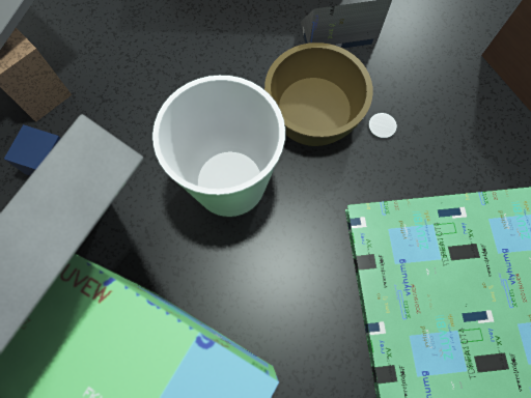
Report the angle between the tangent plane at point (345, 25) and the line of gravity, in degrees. 0
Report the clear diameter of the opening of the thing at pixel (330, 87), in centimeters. 7
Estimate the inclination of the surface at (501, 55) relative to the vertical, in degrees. 0
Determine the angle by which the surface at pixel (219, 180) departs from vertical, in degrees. 90
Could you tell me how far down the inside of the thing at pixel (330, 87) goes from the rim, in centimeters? 3
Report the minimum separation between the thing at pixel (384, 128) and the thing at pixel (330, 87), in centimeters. 1
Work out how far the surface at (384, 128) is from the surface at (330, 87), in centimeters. 5
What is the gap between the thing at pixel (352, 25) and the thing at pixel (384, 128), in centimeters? 7
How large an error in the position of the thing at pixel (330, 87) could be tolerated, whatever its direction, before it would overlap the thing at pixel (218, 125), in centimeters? 2
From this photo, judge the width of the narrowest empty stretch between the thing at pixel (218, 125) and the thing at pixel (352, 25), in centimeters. 10
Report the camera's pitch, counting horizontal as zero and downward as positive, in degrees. 71
